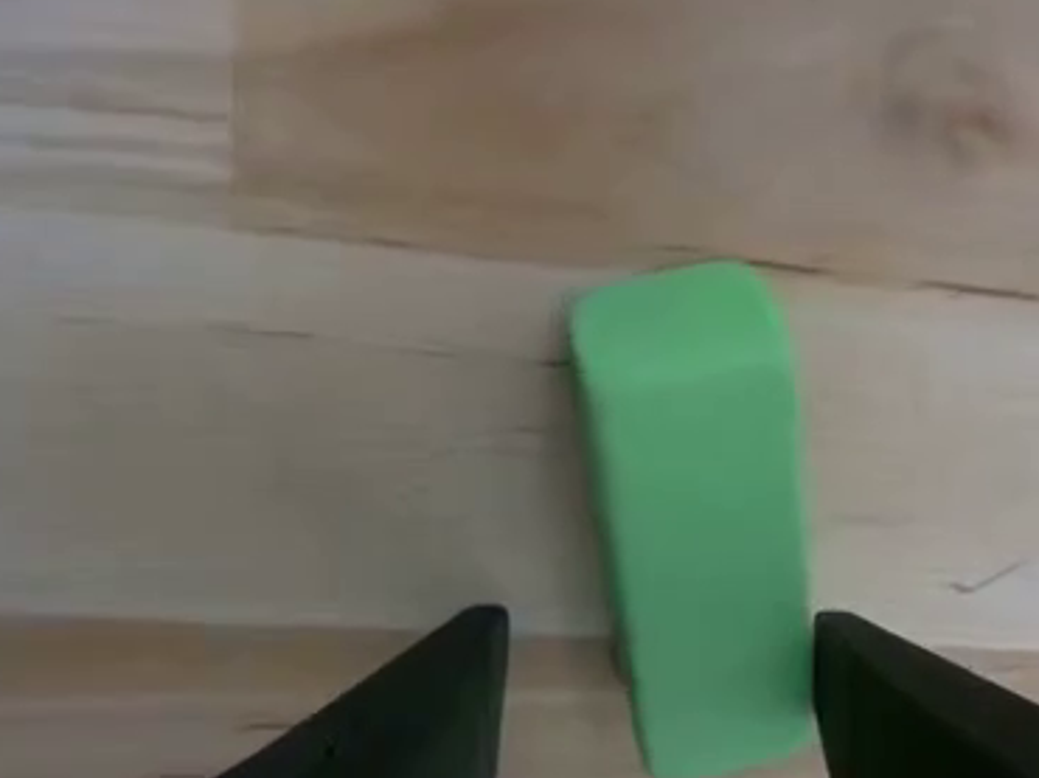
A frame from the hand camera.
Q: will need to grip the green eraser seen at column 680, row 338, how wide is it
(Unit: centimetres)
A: Maybe 2.1 centimetres.
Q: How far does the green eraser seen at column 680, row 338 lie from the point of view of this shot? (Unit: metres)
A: Its depth is about 0.087 metres.
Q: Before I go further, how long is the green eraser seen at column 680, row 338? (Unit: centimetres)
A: Probably 5.8 centimetres.
